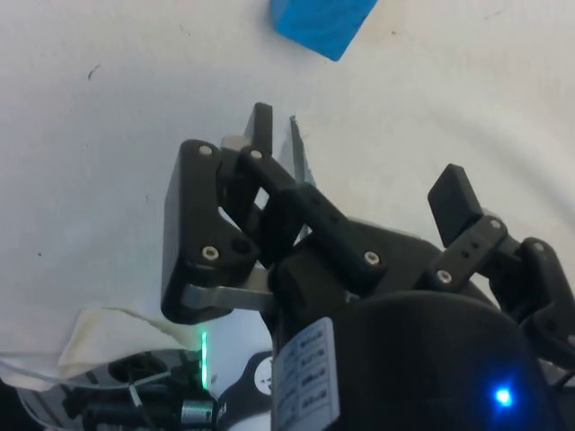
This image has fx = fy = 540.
distance camera the point at 550,131
1) 0.47 m 2) 0.12 m 3) 0.19 m 4) 0.30 m
-> 1
distance camera the point at 347,212
1) 0.52 m 2) 0.29 m
-> 1
distance camera the point at 523,106
1) 0.25 m 2) 0.45 m 3) 1.51 m 4) 0.83 m
-> 2
distance camera the point at 356,174
1) 0.18 m 2) 0.49 m 3) 0.11 m 4) 0.30 m
-> 2
distance camera the point at 272,67
1) 0.79 m 2) 0.42 m 3) 0.22 m 4) 1.51 m
-> 2
